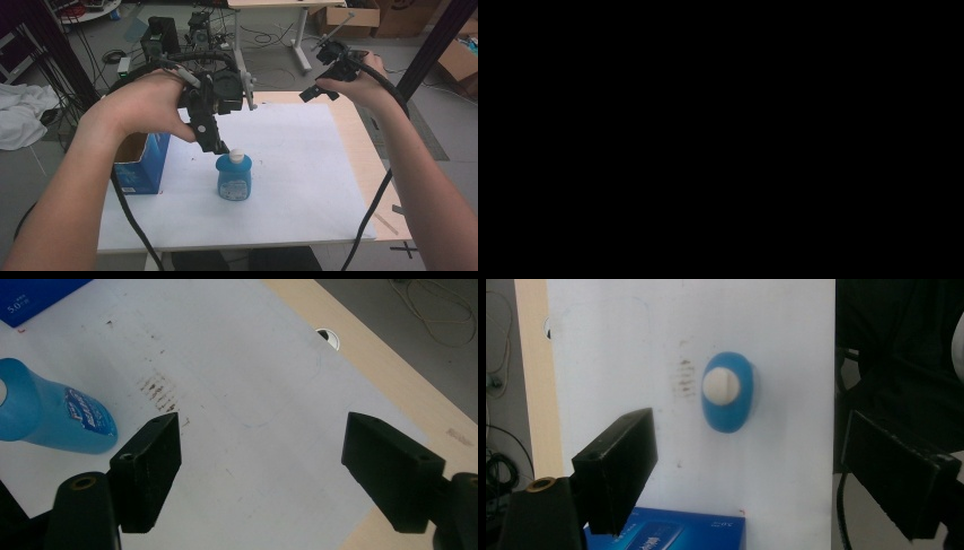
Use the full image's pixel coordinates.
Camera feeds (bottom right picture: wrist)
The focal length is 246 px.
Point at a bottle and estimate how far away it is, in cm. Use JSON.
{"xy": [729, 392], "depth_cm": 21.3}
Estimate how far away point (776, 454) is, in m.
0.403
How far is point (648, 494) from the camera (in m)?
0.454
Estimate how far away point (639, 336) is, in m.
0.427
